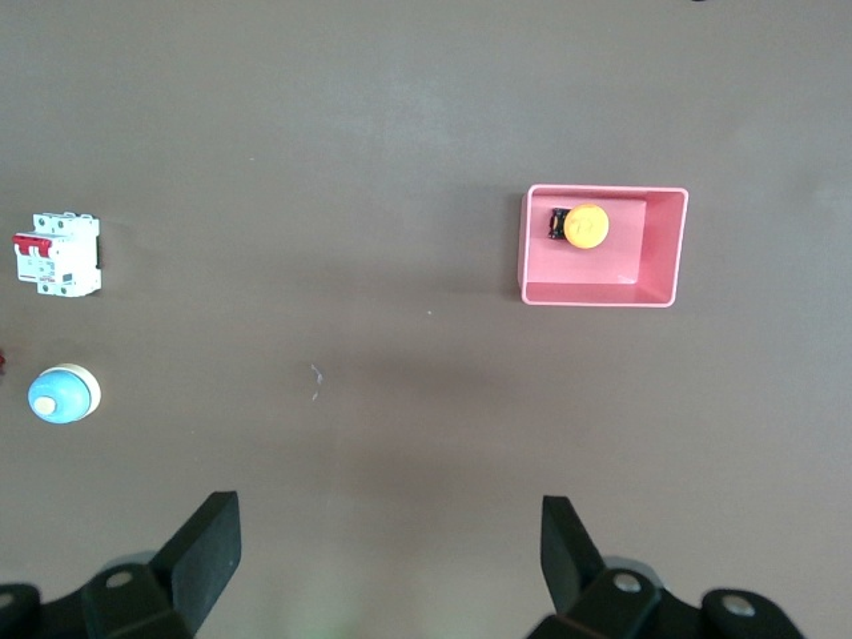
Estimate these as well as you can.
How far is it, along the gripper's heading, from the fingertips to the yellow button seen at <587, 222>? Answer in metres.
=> About 0.302 m.
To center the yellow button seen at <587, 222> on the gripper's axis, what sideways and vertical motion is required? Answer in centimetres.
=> It's 15.3 cm to the right and 11.2 cm up.
